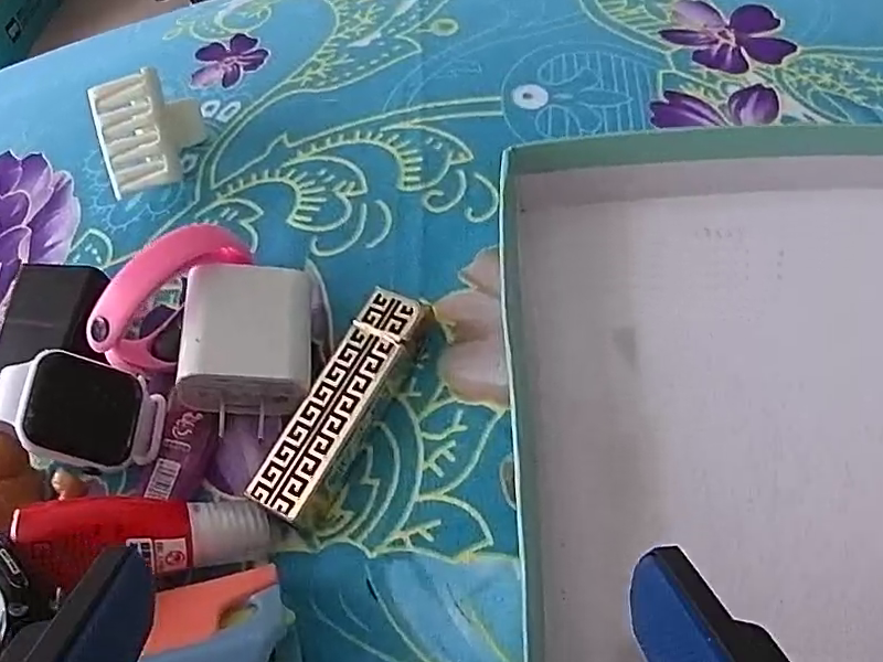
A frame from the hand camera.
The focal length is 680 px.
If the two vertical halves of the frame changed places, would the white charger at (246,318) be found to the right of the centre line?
yes
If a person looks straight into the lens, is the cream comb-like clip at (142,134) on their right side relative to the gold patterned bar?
yes
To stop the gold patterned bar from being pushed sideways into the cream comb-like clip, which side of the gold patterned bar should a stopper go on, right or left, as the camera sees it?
left
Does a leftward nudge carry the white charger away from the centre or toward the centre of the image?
away from the centre
